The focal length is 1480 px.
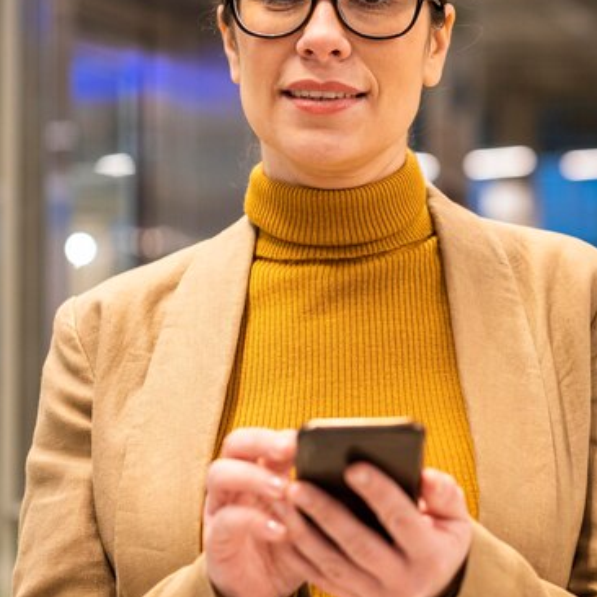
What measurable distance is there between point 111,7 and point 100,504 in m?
3.19

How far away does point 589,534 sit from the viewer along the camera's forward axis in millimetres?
1436

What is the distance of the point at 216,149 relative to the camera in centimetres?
474

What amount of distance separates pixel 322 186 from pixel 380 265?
0.10 m

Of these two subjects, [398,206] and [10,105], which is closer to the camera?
[398,206]

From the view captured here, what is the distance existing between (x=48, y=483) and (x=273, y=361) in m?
0.26

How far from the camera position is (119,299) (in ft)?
5.19

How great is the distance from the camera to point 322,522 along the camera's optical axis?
1.09m

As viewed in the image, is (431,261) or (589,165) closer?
(431,261)

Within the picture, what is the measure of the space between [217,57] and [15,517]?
5.40 feet

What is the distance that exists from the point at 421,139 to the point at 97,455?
164 inches

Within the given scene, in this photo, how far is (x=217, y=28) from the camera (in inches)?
68.3

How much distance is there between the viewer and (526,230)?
1612mm

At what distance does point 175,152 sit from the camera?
4.58 m

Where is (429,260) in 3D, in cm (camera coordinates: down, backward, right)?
(-4, -161, 14)

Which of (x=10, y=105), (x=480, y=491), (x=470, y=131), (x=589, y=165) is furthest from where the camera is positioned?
(x=589, y=165)

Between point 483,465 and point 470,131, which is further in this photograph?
point 470,131

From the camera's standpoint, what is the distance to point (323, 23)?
1.44 metres

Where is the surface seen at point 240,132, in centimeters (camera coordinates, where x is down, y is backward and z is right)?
(-54, -483, -19)

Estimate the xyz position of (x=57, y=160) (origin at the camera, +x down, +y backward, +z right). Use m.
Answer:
(-0.39, -4.19, -0.67)

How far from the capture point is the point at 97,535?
58.0 inches

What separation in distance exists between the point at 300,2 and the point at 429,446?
46 cm

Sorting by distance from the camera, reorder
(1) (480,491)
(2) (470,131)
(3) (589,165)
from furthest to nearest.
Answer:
(3) (589,165), (2) (470,131), (1) (480,491)
